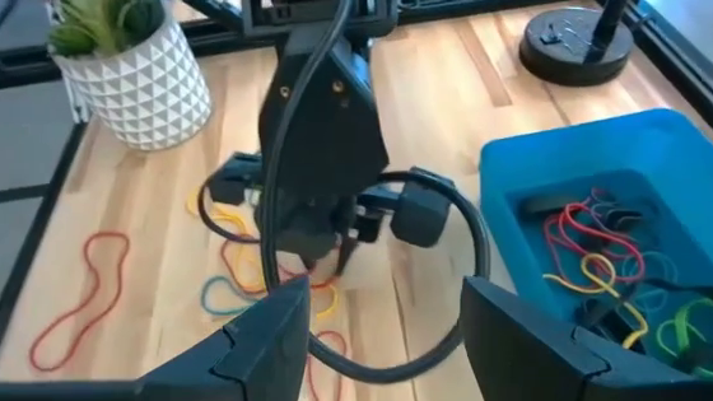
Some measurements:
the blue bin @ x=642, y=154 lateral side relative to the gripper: right
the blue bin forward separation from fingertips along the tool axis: 302 mm
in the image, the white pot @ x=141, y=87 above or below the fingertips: above
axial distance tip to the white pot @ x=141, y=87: 361 mm
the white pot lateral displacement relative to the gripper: left by 234 mm
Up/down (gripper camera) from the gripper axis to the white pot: up
